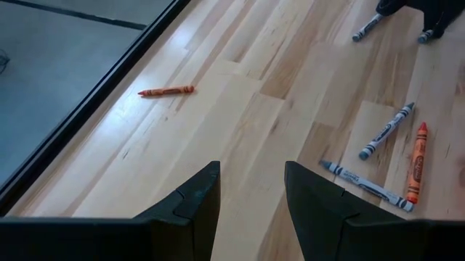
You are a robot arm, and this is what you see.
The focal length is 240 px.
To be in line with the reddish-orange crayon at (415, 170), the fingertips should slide 168 millimetres right.
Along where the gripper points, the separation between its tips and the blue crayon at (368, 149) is 132 millimetres.
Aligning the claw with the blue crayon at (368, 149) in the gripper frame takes 133 millimetres right and 47 millimetres down.
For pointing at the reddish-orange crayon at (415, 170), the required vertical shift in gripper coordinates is down.
